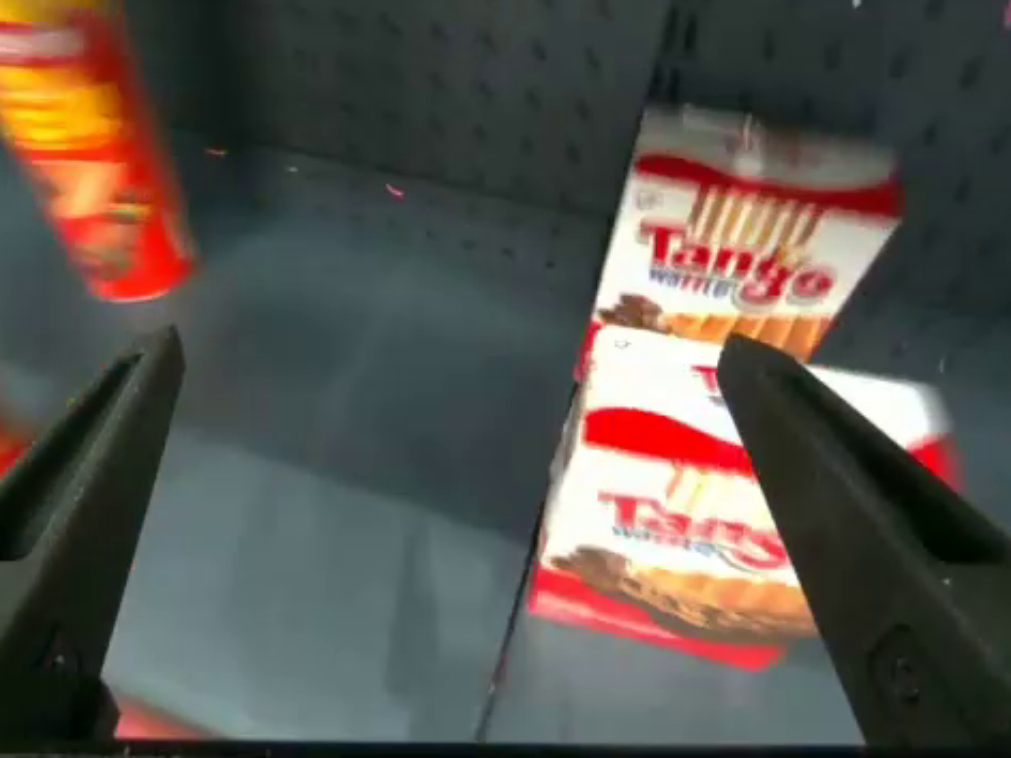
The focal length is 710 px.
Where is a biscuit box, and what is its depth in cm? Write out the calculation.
Position in the image: (759, 213)
Endpoints: (617, 214), (865, 271)
Span in the image = sqrt((865 - 617)^2 + (271 - 214)^2) = 254 px
Actual span ≈ 8.9 cm
Distance = focal length * actual span / span in the image = 710 * 8.9 / 254 = 24.9 cm
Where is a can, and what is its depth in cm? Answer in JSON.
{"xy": [35, 37], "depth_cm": 27.8}
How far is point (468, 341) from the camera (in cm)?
40.1
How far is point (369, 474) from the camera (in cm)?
34.9
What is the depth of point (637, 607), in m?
0.275
